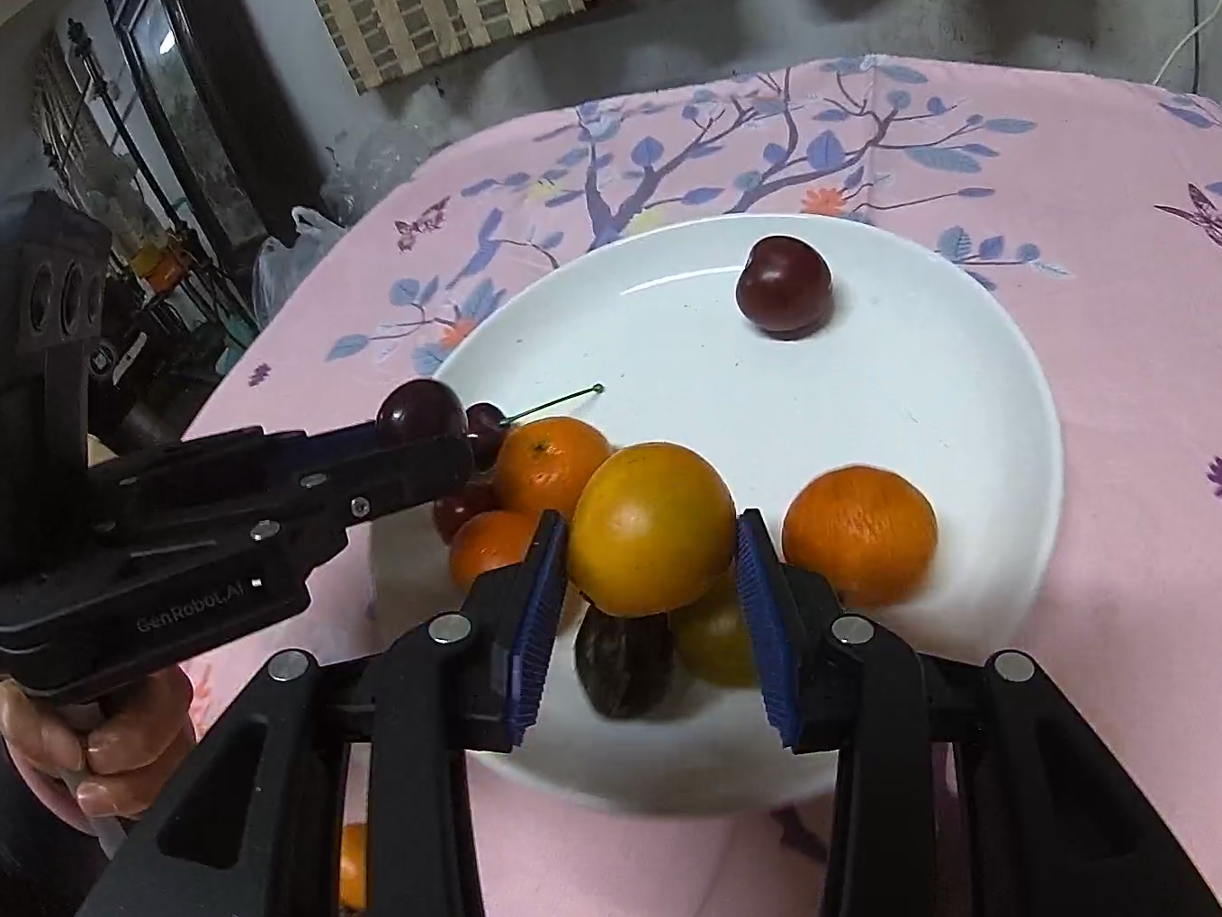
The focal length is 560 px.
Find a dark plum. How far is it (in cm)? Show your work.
Position in the image: (783, 288)
Edges: (736, 287), (832, 287)
Size in the image = 832 − 736 = 96 px
Physical size ≈ 4.0 cm
Distance from the camera = focal length × physical size ÷ size in the image = 560 × 4.0 ÷ 96 = 23.3 cm
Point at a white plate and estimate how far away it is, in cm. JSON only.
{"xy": [965, 403], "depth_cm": 17.3}
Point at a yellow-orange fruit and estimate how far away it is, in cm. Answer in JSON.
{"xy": [652, 526], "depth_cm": 10.7}
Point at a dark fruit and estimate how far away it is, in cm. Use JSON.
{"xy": [625, 664], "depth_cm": 12.6}
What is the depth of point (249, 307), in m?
1.575
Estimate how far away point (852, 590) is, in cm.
12.7
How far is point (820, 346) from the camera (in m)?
0.223
